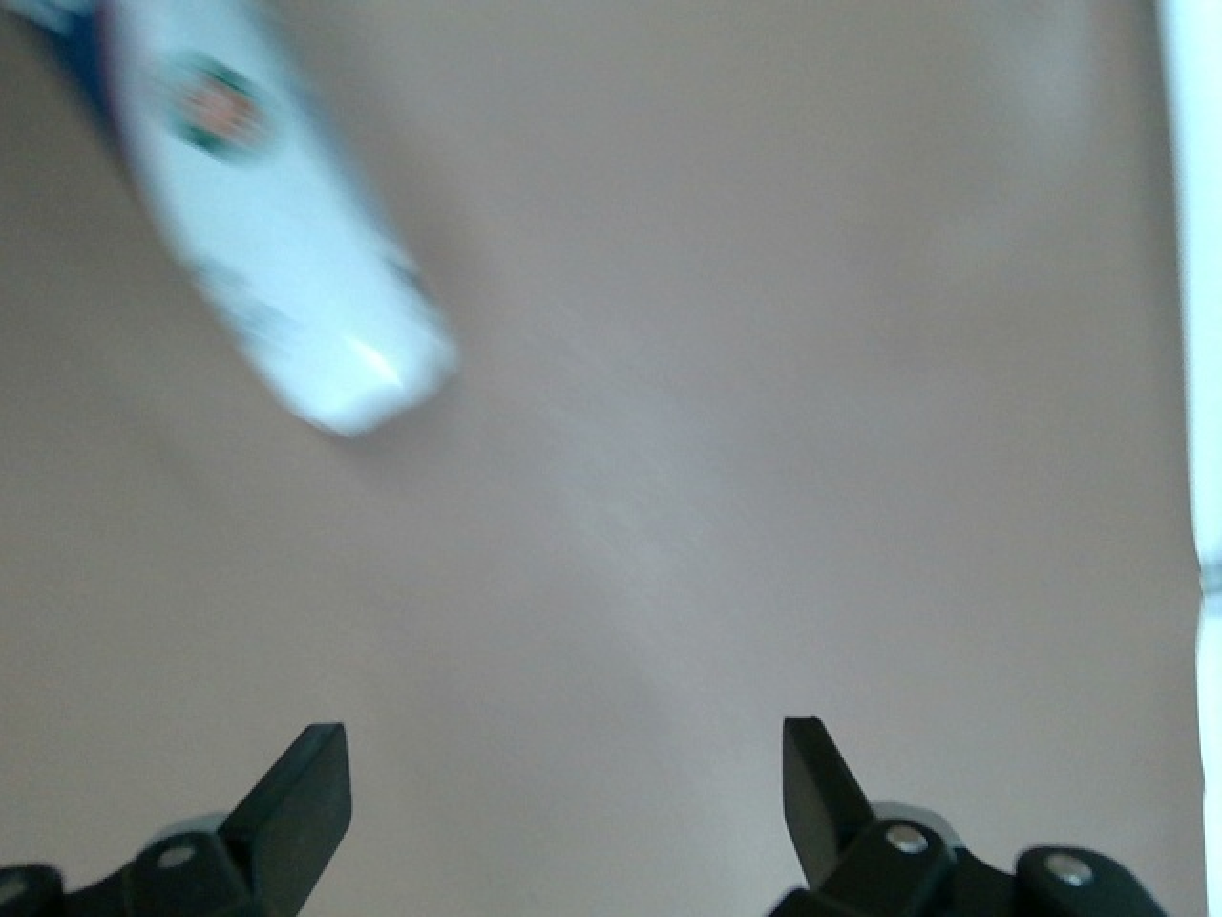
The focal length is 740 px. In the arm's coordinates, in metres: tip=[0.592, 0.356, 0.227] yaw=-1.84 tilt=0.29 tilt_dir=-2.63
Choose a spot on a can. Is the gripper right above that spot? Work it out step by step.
Can: pixel (268, 230)
Going straight down, the gripper lands at: (497, 440)
Gap right in the image: about -0.086 m
Gap up in the image: about 0.106 m
Image right, in the arm's axes = (cos(yaw), sin(yaw)) = (cos(-1.84), sin(-1.84)) = (-0.266, -0.964)
Image up, in the arm's axes = (-sin(yaw), cos(yaw)) = (0.964, -0.266)
Move = gap right * image right + gap up * image up = -0.086 * (-0.266, -0.964) + 0.106 * (0.964, -0.266) = (0.125, 0.055) m
New position = tip + move = (0.592, 0.356) + (0.125, 0.055) = (0.717, 0.411) m
Length of the move = sqrt(0.125^2 + 0.055^2) = 0.137 m
Lined up (within 0.02 m)? 0.137 >= 0.02, so no
